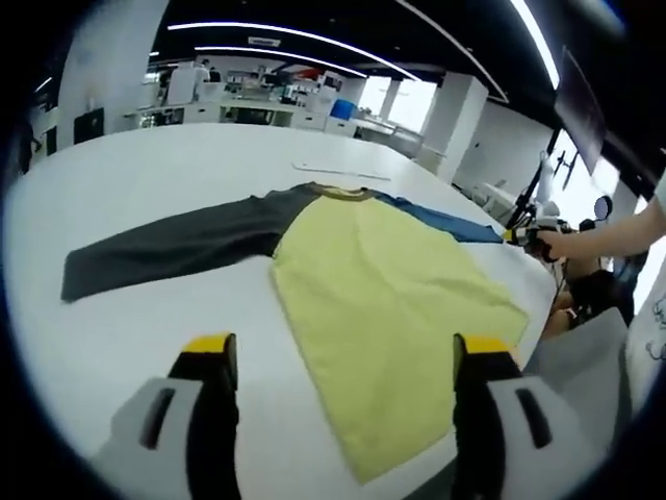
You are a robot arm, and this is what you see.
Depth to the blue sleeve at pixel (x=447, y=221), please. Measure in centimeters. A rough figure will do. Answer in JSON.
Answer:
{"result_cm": 51}
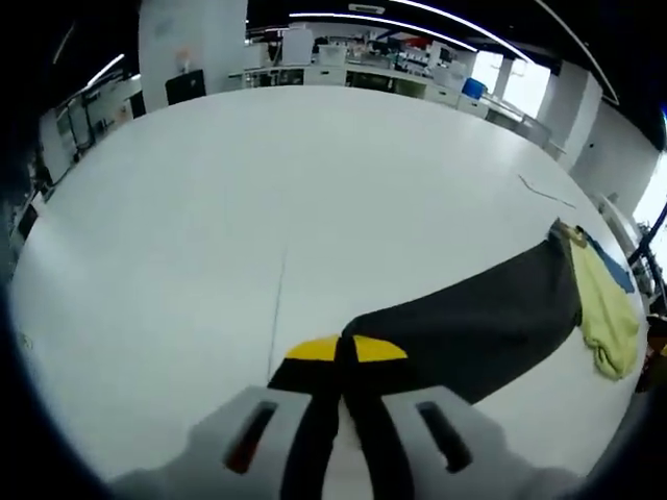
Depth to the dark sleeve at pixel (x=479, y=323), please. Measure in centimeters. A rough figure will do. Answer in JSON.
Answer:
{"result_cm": 13}
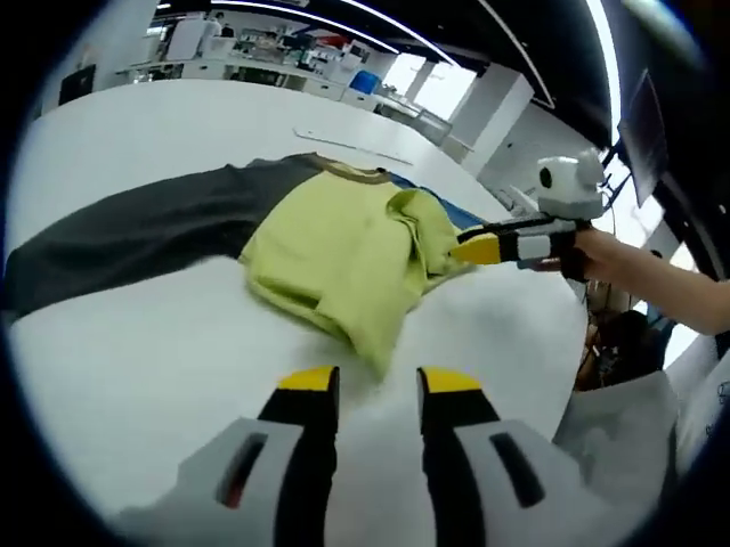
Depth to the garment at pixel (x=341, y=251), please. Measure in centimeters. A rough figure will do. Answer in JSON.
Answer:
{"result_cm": 21}
